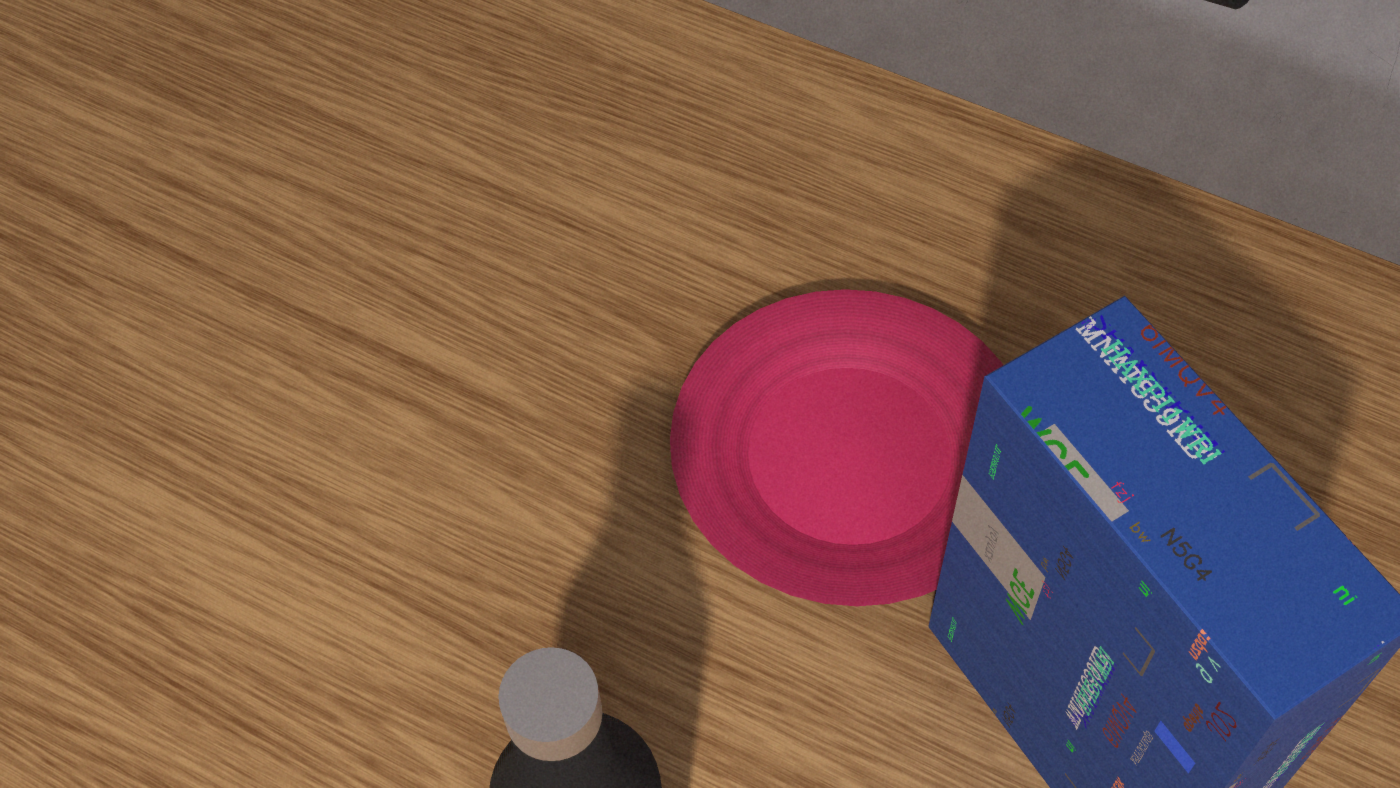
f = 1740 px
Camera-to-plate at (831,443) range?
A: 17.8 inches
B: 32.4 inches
B: 32.4 inches
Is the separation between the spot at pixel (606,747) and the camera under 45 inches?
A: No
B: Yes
B: Yes
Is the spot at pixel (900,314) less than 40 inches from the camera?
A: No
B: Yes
B: Yes
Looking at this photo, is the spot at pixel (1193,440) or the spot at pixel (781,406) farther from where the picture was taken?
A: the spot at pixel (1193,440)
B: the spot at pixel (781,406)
B: the spot at pixel (781,406)
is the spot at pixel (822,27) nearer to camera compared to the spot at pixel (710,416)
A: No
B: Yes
A: No
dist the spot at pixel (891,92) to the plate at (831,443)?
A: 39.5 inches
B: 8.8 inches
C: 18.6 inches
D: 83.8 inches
B: 8.8 inches
